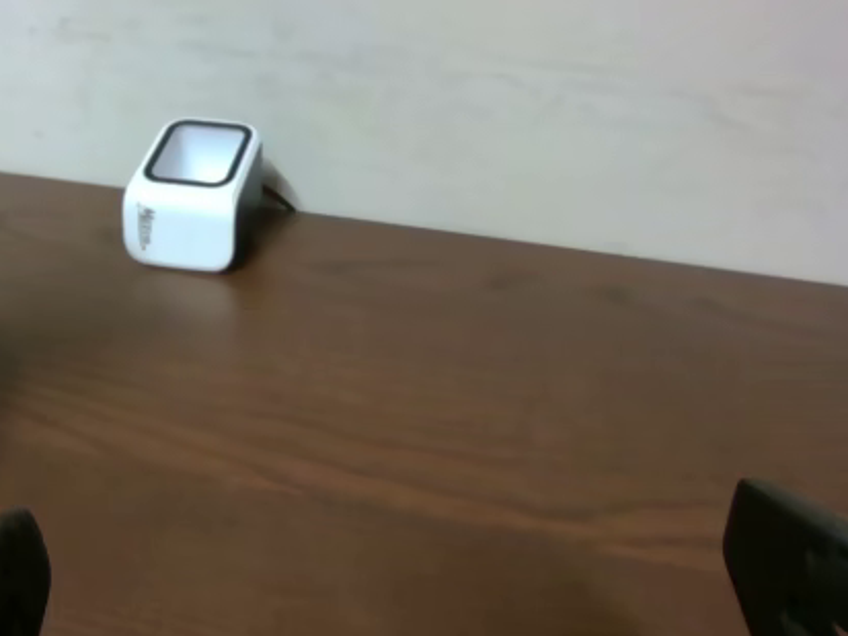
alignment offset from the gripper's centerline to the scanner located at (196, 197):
Left 131 millimetres, down 56 millimetres.
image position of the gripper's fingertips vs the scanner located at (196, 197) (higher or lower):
Lower.
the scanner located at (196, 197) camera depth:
492 millimetres.
